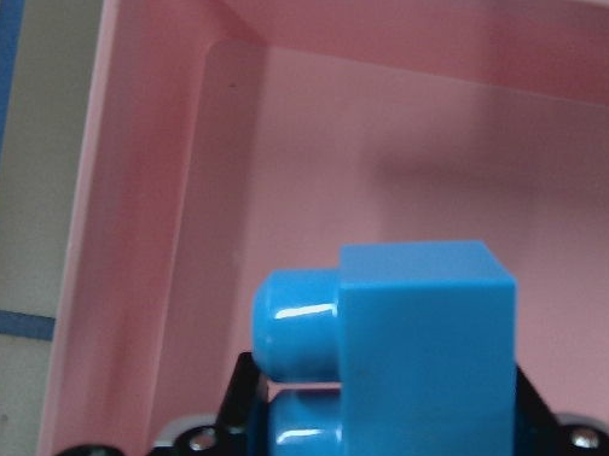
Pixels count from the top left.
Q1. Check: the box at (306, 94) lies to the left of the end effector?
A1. Yep

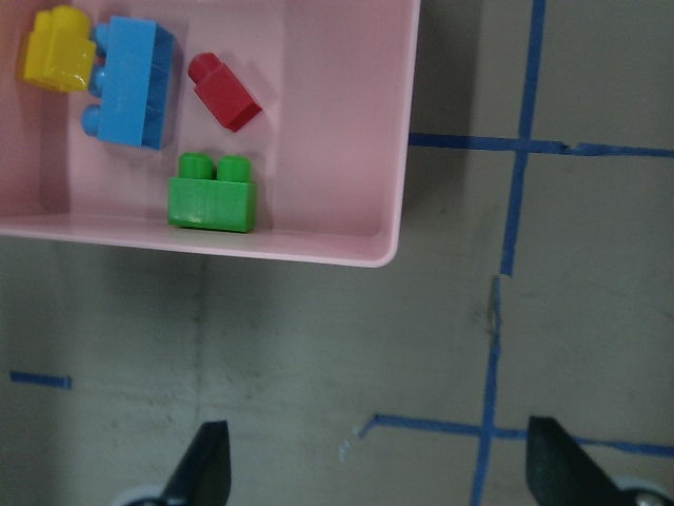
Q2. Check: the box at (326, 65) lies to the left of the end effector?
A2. Yep

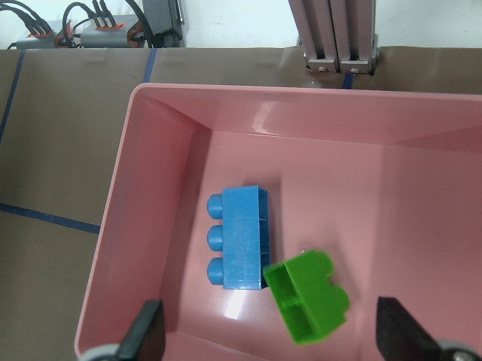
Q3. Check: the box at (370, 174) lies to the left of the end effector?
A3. Nope

